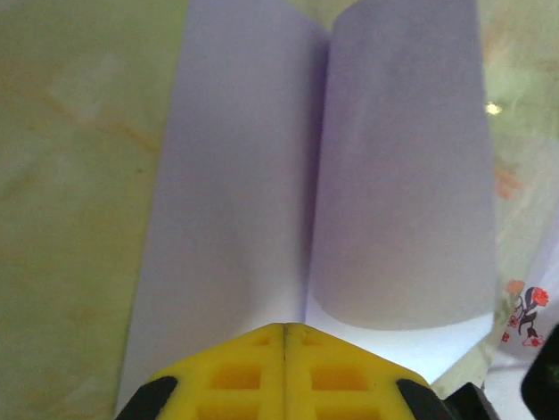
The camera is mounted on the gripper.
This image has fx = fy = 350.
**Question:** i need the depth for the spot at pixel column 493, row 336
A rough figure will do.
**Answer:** 50 cm

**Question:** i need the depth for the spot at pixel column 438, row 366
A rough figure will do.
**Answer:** 10 cm

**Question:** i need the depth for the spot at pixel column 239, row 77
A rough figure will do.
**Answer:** 7 cm

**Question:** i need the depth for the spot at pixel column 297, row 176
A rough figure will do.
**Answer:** 9 cm

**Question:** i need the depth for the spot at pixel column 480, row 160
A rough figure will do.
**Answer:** 7 cm

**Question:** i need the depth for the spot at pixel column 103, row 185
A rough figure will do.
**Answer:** 6 cm

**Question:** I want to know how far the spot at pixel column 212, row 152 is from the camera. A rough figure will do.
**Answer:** 7 cm

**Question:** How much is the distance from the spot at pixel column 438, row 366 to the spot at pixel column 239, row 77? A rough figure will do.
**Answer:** 10 cm

